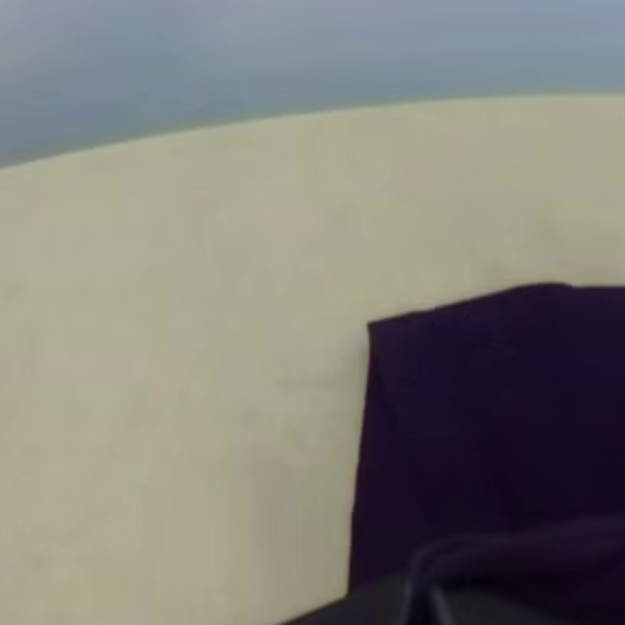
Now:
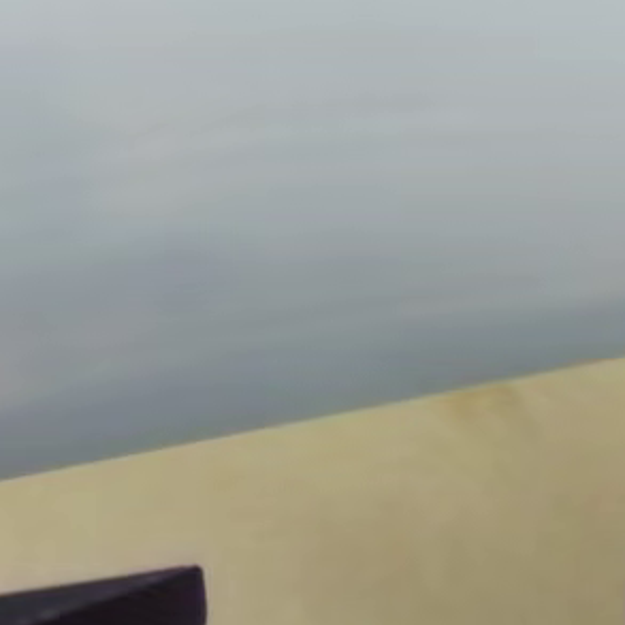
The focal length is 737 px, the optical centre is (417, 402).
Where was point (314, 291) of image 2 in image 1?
out of view
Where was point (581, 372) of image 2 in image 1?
out of view
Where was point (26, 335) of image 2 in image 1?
out of view
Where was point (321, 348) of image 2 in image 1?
out of view
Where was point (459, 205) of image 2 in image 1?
out of view
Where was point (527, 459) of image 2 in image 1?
out of view
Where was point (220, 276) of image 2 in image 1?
out of view
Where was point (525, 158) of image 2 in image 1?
out of view
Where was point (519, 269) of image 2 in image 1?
out of view
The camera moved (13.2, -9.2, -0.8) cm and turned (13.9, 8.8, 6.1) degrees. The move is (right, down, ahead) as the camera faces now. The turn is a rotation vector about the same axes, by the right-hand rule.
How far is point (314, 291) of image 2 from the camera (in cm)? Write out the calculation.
Match in image 1: out of view, so can't triangulate
Estimated depth ≈ 49.4 cm
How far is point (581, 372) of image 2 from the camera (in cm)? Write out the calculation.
Match in image 1: out of view, so can't triangulate
Estimated depth ≈ 44.2 cm
